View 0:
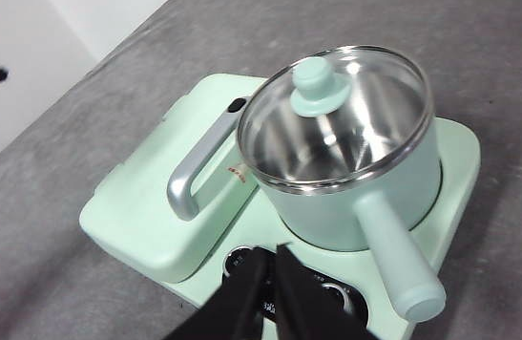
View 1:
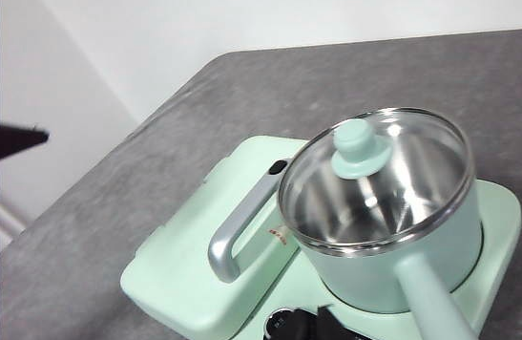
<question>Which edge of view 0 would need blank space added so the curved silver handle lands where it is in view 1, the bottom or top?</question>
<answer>top</answer>
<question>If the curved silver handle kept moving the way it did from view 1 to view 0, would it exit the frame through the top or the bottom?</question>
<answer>the top</answer>
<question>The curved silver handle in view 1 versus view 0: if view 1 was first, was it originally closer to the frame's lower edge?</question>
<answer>yes</answer>
